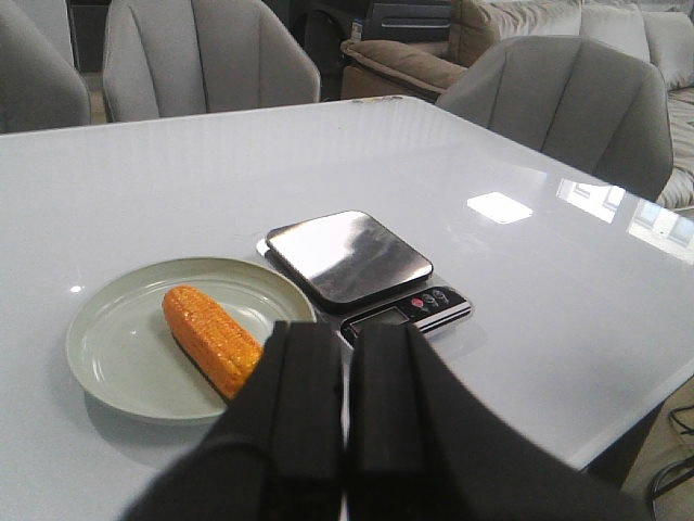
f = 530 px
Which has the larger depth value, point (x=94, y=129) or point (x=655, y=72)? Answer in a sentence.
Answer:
Point (x=655, y=72), it's more distant.
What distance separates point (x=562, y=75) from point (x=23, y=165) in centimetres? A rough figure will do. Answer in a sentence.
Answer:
They're about 100 cm apart.
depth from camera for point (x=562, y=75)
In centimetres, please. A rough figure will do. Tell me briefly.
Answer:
112 cm or so.
